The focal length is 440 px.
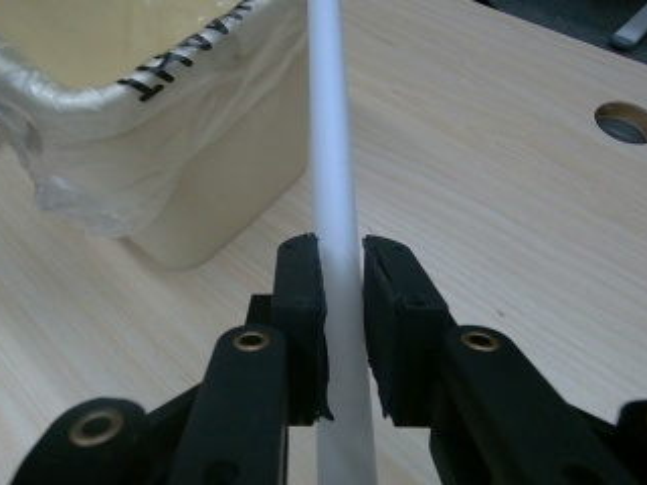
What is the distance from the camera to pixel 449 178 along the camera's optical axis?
330mm

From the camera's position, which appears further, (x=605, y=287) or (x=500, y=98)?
(x=500, y=98)

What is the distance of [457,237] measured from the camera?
0.30 metres

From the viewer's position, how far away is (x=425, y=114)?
0.37 meters

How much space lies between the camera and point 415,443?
0.766 ft

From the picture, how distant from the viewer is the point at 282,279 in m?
0.08

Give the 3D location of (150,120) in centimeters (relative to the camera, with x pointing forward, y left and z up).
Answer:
(17.8, 7.2, 5.1)

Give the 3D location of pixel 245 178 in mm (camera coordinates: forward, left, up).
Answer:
(268, 48, 39)

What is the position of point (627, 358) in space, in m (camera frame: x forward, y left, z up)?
(0.259, -0.174, -0.067)

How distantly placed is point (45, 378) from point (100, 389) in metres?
0.04

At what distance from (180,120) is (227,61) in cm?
3.2

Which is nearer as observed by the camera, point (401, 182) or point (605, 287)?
point (605, 287)

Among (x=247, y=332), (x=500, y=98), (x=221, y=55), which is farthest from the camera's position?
(x=500, y=98)

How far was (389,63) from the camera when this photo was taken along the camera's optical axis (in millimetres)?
402

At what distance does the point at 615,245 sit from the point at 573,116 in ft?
0.41

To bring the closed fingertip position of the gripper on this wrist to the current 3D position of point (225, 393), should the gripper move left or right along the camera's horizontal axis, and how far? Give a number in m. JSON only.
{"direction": "left", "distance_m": 0.017}

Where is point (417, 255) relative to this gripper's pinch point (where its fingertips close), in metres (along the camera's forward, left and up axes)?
(0.182, -0.058, -0.002)

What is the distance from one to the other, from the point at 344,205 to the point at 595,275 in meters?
0.24

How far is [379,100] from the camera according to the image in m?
0.38

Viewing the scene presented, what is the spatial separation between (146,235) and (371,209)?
0.499 ft

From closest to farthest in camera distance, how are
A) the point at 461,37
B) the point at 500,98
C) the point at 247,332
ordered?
1. the point at 247,332
2. the point at 500,98
3. the point at 461,37

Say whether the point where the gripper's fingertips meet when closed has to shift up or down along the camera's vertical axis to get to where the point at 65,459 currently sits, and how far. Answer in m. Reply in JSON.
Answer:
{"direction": "down", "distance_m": 0.019}

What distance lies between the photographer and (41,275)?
0.935ft

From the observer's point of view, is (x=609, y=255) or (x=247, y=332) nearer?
(x=247, y=332)

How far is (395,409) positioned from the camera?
8.1 centimetres

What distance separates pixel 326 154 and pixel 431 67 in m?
0.32

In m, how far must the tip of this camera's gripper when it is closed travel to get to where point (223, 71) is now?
0.12
